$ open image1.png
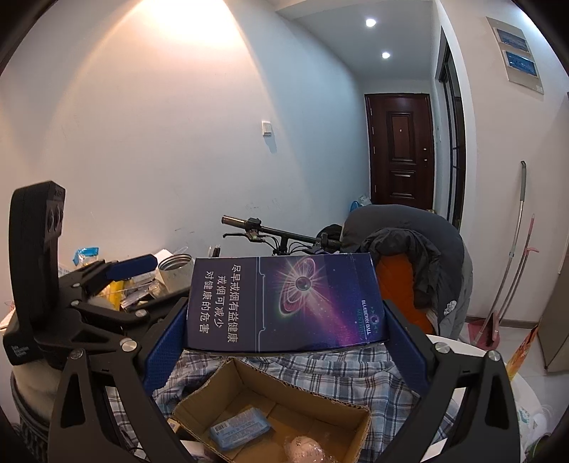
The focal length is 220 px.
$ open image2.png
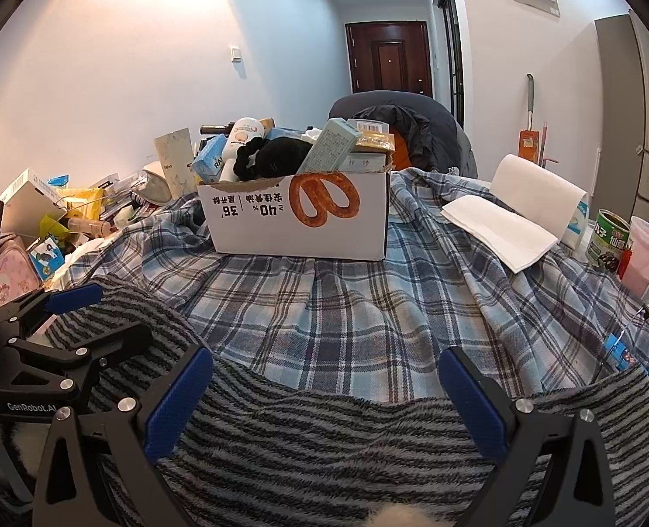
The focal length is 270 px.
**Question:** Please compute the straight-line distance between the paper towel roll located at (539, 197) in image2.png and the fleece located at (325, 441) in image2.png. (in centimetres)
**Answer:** approx. 34.5cm

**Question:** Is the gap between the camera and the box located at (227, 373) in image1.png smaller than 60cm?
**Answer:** yes

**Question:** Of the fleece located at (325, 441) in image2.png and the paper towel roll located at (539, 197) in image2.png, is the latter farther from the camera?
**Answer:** yes

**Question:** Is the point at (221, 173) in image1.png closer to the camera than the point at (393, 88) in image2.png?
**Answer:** yes

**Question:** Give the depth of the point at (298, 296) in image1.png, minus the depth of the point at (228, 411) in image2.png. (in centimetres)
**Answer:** -2.5cm

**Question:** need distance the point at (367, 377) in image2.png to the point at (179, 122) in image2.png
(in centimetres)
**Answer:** approx. 118.9cm

